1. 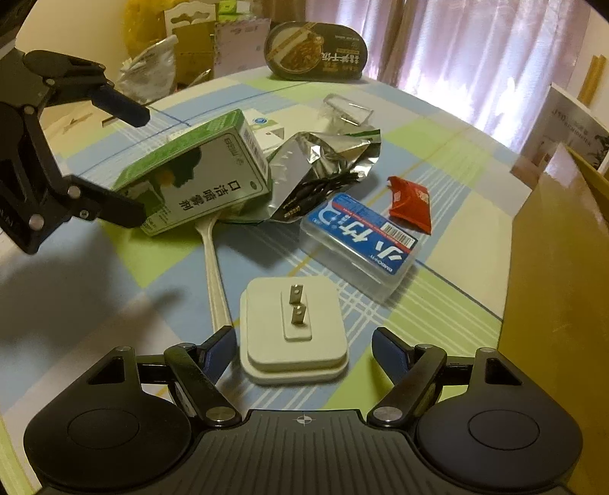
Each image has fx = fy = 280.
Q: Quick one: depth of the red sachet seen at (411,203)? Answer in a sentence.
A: The red sachet seen at (411,203) lies at roughly 25.3 centimetres from the camera.
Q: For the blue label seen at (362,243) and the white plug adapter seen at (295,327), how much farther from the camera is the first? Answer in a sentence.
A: From the viewpoint, the blue label seen at (362,243) is farther than the white plug adapter seen at (295,327) by approximately 5.9 centimetres.
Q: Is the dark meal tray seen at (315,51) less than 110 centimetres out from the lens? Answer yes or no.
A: yes
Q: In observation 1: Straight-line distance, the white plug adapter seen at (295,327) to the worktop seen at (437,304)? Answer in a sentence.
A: The segment joining the white plug adapter seen at (295,327) and the worktop seen at (437,304) has a length of 13.1 centimetres.
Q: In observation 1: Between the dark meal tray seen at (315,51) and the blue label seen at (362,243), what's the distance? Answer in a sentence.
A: From the dark meal tray seen at (315,51) to the blue label seen at (362,243) it is 47.0 centimetres.
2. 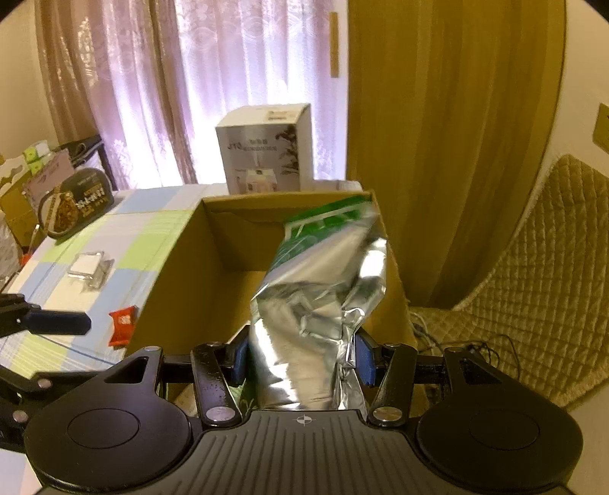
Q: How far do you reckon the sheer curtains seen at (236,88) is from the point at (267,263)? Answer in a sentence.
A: The Euclidean distance from the sheer curtains seen at (236,88) to the point at (267,263) measures 119.5 centimetres.
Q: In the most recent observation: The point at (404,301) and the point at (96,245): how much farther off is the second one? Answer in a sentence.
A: Compared with the point at (404,301), the point at (96,245) is farther from the lens by 29.3 centimetres.
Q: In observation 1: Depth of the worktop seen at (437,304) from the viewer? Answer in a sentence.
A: In camera coordinates, the worktop seen at (437,304) has a depth of 20.6 centimetres.
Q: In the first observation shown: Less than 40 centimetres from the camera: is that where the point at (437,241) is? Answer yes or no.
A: yes
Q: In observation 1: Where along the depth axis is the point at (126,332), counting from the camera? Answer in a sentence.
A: The point at (126,332) has a depth from the camera of 16.4 centimetres.
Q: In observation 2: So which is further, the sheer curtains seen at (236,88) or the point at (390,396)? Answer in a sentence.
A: Ranking the sheer curtains seen at (236,88) and the point at (390,396) by depth, the farther comes out as the sheer curtains seen at (236,88).
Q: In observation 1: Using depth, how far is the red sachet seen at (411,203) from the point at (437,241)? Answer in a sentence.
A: Measured point to point, the red sachet seen at (411,203) and the point at (437,241) are 4.4 centimetres apart.
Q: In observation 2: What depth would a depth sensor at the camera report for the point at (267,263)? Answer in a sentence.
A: Along the camera's viewing axis, the point at (267,263) is 40.2 centimetres out.
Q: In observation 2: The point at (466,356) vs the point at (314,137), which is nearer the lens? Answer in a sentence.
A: For the point at (466,356) versus the point at (314,137), closer to the camera is the point at (466,356).
